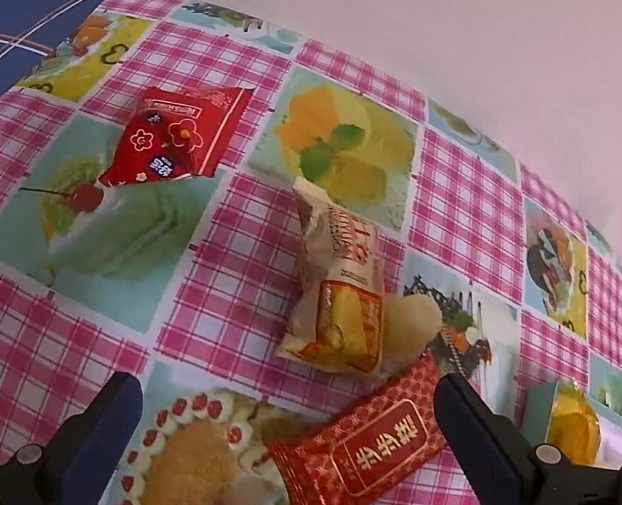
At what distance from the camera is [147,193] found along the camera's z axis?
197mm

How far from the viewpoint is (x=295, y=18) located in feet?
0.96

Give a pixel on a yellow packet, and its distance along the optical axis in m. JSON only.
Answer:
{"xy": [339, 293], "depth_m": 0.167}

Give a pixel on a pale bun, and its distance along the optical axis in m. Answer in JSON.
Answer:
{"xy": [415, 323], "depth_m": 0.188}

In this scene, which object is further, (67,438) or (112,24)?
(112,24)

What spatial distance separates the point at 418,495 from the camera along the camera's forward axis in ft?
0.58

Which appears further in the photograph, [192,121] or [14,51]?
[14,51]

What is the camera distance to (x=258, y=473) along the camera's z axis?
156mm

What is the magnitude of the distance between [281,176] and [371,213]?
64 millimetres

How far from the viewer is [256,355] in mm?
182

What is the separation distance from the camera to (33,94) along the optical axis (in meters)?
0.20

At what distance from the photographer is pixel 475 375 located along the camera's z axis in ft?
0.74

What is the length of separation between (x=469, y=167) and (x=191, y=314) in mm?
258

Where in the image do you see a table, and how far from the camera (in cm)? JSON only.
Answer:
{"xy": [2, 342], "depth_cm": 13.3}

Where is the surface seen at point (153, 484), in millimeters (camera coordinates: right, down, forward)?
(-71, 106, 135)

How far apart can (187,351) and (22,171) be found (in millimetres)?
150

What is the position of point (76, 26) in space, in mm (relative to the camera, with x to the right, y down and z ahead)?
(-202, -206, 237)

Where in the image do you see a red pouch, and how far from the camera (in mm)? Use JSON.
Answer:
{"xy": [178, 138], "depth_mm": 164}

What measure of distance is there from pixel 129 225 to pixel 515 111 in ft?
1.13

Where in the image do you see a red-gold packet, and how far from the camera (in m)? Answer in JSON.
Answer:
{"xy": [357, 451], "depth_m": 0.167}

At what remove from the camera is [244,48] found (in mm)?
269

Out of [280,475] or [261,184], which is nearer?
[280,475]
